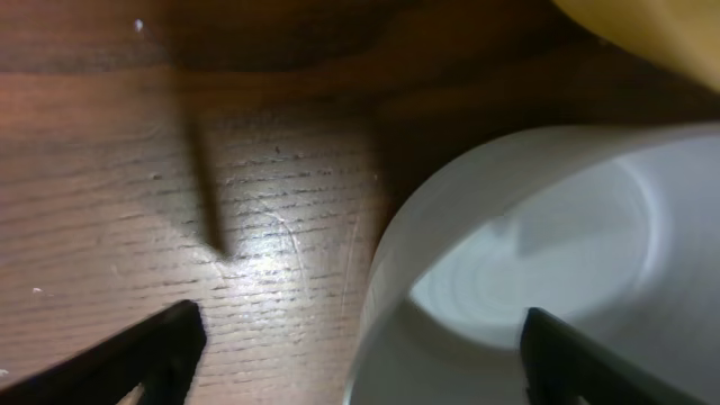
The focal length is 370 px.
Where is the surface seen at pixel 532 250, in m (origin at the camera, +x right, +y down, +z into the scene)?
(0.056, 0.016, 0.117)

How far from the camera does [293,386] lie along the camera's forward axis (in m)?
0.136

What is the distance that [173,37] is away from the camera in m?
0.084

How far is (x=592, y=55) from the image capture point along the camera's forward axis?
0.094 metres

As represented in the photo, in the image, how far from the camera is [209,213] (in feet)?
0.339

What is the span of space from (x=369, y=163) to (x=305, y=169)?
0.018 m

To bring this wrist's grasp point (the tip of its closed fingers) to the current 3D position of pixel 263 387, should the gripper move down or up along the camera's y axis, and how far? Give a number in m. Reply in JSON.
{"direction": "down", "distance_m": 0.034}

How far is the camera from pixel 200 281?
0.113m

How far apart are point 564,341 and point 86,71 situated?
123 millimetres

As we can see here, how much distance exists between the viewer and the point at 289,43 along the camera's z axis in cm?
8.7

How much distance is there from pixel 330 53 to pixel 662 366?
0.464ft

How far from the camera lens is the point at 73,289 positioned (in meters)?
0.110

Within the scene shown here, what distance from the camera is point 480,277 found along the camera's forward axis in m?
0.120

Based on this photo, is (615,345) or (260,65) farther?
(615,345)

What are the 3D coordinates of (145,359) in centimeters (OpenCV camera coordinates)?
(-4.2, 3.1, 7.2)

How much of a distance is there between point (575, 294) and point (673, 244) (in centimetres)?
3.3

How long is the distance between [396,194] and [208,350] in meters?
0.085

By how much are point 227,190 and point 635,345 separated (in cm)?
14.3

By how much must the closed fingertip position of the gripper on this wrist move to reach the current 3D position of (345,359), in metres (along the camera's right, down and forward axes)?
(-0.004, 0.023, 0.037)

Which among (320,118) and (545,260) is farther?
(545,260)

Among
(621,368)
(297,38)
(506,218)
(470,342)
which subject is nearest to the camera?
(621,368)

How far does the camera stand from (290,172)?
10.0 cm

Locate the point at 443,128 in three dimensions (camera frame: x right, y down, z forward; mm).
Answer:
(24, -20, 99)

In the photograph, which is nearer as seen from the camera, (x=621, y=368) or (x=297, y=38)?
(x=621, y=368)

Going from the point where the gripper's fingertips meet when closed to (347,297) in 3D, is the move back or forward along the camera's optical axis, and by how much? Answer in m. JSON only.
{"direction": "forward", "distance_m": 0.025}

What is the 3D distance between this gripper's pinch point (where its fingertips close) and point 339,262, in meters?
0.025

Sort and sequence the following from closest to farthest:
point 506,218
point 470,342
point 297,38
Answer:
point 297,38 → point 506,218 → point 470,342
